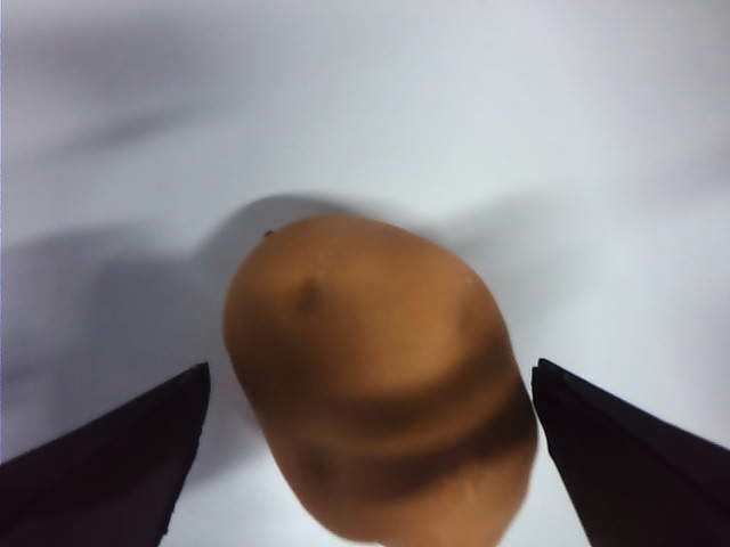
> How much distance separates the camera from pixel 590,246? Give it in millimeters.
186 millimeters
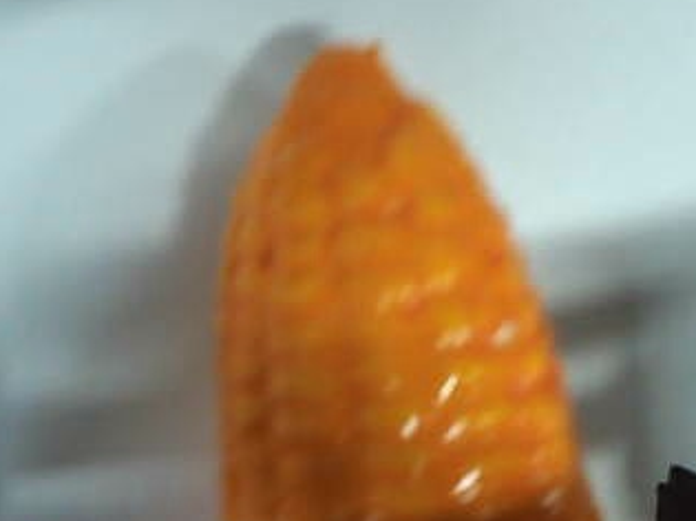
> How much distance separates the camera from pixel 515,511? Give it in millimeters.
110 millimeters
